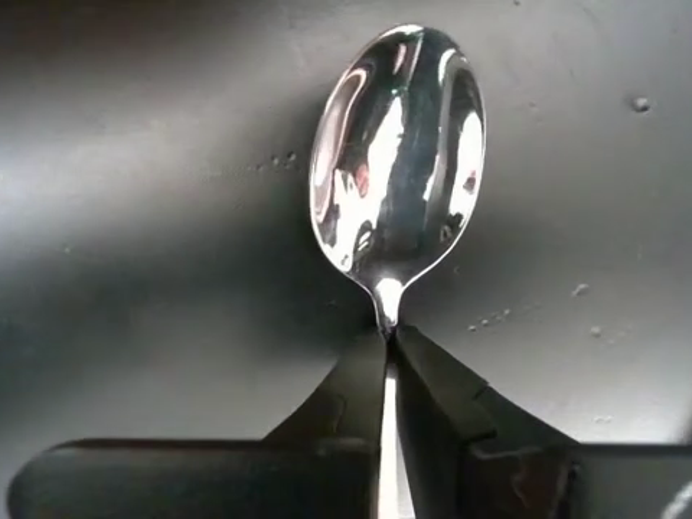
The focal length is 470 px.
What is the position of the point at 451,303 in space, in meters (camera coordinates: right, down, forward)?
(0.027, 0.011, 0.119)

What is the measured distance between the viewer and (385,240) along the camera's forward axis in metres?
0.100

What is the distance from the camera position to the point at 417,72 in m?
0.092

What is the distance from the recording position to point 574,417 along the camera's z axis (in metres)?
0.131

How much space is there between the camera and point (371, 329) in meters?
0.117

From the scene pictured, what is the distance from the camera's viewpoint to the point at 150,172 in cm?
10.3

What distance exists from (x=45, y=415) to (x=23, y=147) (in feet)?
0.216

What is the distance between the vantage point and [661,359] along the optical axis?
0.129 meters

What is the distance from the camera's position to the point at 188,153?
0.103m

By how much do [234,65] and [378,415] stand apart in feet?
0.254

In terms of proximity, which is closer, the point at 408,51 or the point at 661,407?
the point at 408,51

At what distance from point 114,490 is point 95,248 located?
0.084m

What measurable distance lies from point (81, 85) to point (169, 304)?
0.169 feet

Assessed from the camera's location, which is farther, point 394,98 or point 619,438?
point 619,438

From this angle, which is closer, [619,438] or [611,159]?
[611,159]

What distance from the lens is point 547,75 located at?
0.107 metres

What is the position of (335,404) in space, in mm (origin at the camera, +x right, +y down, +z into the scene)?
(-2, 21, 67)

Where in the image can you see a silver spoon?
[398, 159]
